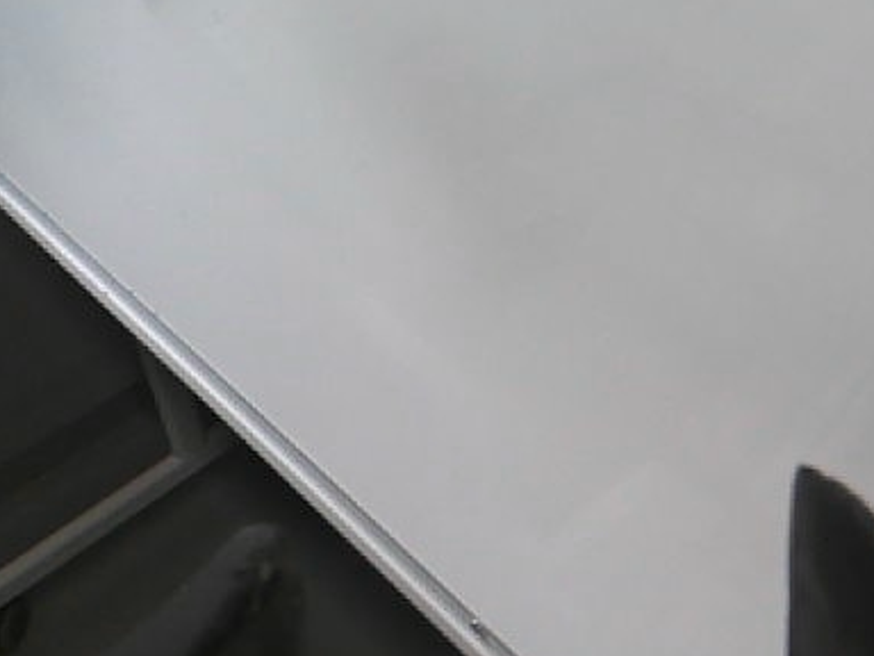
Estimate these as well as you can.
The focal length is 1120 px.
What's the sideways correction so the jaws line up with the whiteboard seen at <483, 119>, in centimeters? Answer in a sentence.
The left-right offset of the whiteboard seen at <483, 119> with respect to the end effector is 2.4 centimeters left.

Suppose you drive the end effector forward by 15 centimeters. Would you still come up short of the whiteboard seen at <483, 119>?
Yep

